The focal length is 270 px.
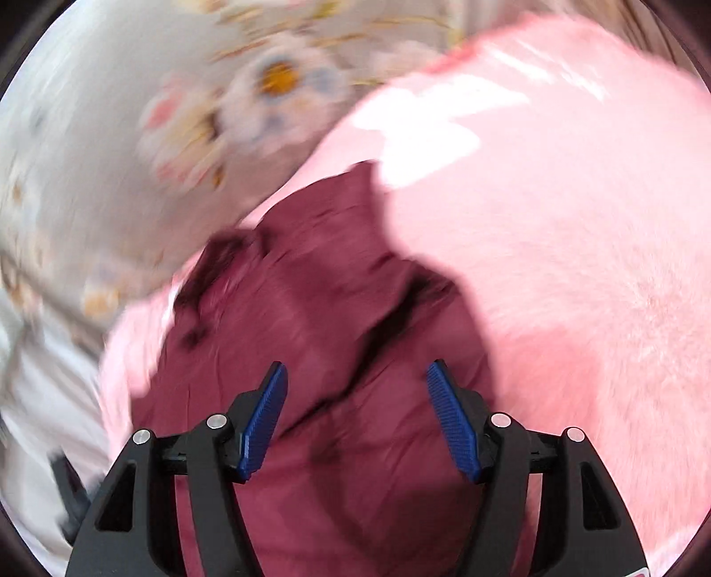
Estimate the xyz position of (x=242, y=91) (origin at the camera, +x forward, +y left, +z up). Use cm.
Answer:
(31.3, 17.9, 32.3)

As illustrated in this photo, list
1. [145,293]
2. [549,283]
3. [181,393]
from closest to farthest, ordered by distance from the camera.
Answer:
[549,283] → [181,393] → [145,293]

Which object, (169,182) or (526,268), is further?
(169,182)

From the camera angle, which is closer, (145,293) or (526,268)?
(526,268)

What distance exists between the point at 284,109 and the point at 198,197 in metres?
0.23

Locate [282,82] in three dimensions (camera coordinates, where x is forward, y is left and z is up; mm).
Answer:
(333, 120, 348)

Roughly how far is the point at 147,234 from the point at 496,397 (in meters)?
0.65

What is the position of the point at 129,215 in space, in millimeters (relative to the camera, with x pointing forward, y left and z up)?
(392, 456, 166)

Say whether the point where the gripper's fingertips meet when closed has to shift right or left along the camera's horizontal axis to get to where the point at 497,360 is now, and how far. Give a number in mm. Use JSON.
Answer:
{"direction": "right", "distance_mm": 76}

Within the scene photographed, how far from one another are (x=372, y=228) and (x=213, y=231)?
18.15 inches

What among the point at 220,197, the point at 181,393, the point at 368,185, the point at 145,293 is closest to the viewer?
the point at 368,185

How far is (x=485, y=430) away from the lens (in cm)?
7.0

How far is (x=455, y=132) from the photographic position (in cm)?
25.3

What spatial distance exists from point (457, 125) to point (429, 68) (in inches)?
9.26

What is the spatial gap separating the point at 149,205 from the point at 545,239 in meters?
0.60

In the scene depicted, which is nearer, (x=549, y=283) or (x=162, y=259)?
(x=549, y=283)

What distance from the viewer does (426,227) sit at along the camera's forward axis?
0.706 feet

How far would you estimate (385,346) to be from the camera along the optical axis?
16.1 centimetres

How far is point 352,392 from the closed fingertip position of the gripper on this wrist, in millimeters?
33

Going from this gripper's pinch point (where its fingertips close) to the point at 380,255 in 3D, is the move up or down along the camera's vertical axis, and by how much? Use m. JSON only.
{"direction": "up", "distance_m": 0.066}

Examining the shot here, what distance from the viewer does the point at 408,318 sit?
0.16 metres

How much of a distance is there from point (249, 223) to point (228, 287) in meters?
0.16

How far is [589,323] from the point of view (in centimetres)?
10.9

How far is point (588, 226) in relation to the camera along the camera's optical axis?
0.13 metres

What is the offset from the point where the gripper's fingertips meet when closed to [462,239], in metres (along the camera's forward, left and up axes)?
(0.059, -0.076, 0.079)

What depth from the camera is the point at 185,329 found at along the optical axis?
0.37 metres

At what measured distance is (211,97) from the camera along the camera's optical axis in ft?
0.97
